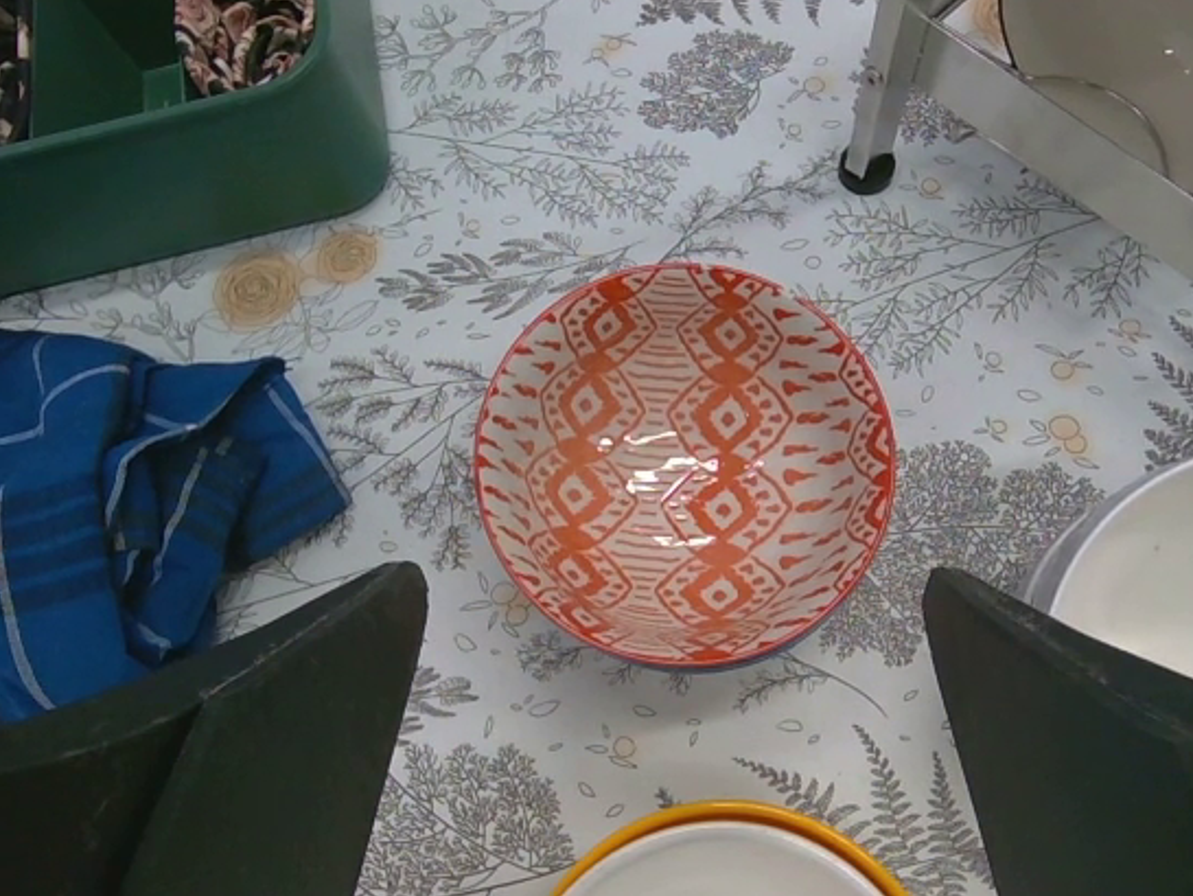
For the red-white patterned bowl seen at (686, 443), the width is 11.6 centimetres.
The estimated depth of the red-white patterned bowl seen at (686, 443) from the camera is 28.7 centimetres.
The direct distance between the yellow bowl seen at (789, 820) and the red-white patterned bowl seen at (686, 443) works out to 12.1 centimetres.
